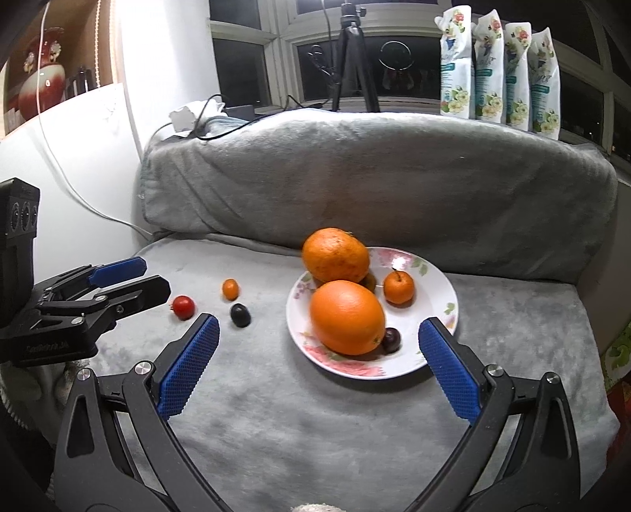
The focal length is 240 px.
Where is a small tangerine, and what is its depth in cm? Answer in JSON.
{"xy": [398, 287], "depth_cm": 25.0}
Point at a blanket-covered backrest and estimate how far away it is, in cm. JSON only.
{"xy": [375, 173], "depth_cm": 25.7}
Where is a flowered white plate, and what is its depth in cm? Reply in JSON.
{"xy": [441, 287], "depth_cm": 24.4}
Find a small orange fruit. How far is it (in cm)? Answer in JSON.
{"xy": [231, 288], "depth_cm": 30.6}
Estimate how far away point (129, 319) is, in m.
0.287
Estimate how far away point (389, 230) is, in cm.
29.2
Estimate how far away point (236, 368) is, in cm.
22.3
